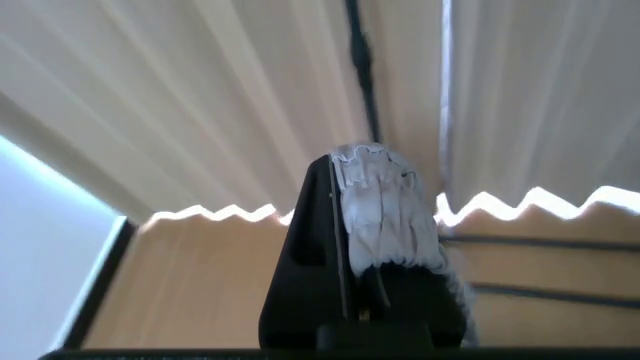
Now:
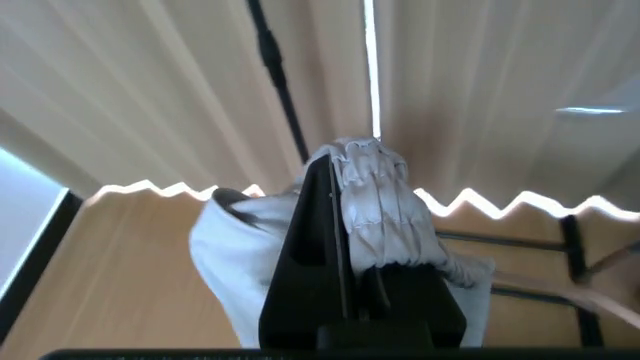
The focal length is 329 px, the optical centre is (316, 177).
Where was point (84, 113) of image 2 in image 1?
[145, 140]
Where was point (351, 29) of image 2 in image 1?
[425, 31]
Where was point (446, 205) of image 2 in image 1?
[514, 207]
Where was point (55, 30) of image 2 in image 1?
[128, 61]
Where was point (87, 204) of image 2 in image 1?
[141, 231]
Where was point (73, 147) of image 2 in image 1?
[130, 175]
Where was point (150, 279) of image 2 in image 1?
[208, 302]
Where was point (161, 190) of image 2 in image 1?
[212, 214]
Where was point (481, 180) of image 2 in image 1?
[552, 178]
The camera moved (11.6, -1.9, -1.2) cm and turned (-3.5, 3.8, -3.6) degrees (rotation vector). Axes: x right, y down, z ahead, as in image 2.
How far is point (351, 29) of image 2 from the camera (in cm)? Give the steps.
Same point in image 1: (425, 31)
Lens distortion: small
Without the rotation = (425, 31) rotated by (3.5, -3.8, 3.6) degrees = (414, 16)
Shift in x = 414 - 351 = 63 px
Pixels from centre = 414 - 316 = 98 px
Depth = (focal length * move right - pixels from centre * move ahead) / shift = (329 * 11.6 - 98 * (-1.2)) / 63 = (3816.4 - (-117.6)) / 63 = 3934 / 63 = 62.4 cm
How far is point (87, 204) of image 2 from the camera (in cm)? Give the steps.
Same point in image 1: (141, 231)
Lens distortion: small
Without the rotation = (141, 231) rotated by (3.5, -3.8, 3.6) degrees = (111, 200)
Shift in x = 111 - 87 = 24 px
Pixels from centre = 111 - 316 = -205 px
Depth = (focal length * move right - pixels from centre * move ahead) / shift = (329 * 11.6 - (-205) * (-1.2)) / 24 = (3816.4 - 246) / 24 = 3570.4 / 24 = 148.8 cm
